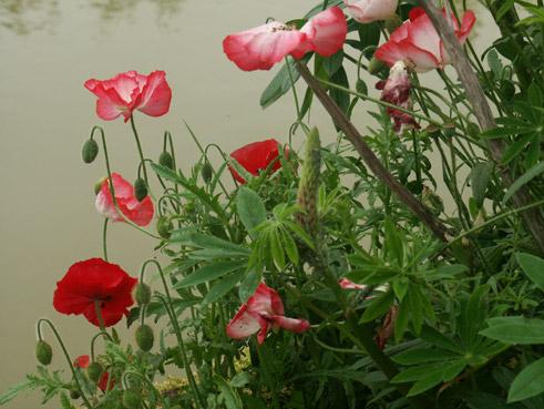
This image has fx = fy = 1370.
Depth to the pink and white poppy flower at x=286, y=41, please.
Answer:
111.5 centimeters
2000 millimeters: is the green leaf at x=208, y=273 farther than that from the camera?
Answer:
no
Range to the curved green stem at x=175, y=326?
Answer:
124.2 centimeters
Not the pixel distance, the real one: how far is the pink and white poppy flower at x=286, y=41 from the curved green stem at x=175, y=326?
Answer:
29.2 centimeters
